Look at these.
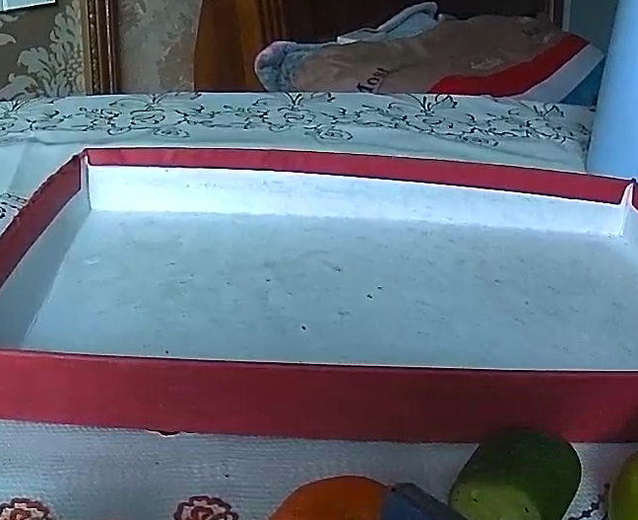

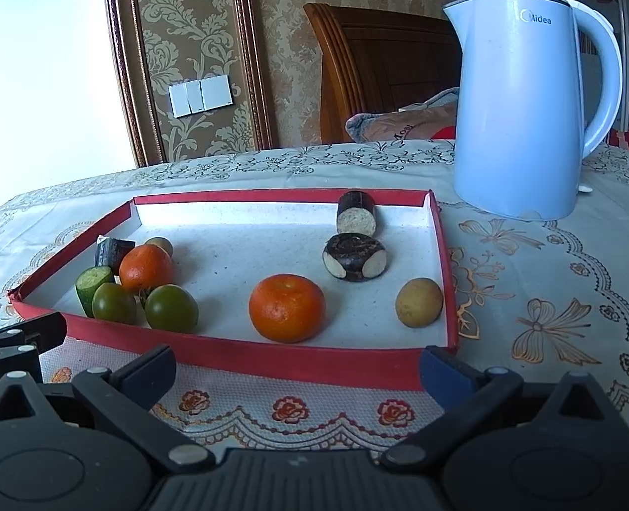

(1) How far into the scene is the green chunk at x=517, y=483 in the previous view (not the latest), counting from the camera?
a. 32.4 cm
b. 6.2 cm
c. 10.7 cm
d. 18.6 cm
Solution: d.
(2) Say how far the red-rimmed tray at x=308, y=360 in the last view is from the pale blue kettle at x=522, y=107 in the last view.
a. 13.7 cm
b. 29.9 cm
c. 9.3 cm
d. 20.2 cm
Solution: b.
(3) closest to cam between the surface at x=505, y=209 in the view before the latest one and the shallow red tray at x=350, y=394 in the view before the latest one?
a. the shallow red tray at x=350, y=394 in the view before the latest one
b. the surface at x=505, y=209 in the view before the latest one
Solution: a.
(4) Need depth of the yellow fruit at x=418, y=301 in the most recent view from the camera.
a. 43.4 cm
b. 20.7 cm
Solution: b.
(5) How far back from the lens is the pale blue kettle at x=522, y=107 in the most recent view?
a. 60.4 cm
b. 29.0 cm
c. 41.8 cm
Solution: b.
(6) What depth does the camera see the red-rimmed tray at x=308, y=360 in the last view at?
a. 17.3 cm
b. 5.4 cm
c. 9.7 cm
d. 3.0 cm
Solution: a.
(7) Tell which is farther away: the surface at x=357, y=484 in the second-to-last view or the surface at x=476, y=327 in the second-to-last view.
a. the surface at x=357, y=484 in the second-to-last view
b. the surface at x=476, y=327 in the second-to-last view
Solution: b.
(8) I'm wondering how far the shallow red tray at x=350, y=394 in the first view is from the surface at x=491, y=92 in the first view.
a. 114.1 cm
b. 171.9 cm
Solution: a.
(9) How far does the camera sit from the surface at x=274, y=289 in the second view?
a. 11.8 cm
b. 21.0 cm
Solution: b.
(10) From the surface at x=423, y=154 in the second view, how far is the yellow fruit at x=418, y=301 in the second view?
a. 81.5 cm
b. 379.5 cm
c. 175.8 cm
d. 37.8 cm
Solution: d.
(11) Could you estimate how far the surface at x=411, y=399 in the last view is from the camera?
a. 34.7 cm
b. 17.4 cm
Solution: b.
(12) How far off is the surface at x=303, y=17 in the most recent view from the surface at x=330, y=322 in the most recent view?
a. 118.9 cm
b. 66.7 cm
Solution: a.
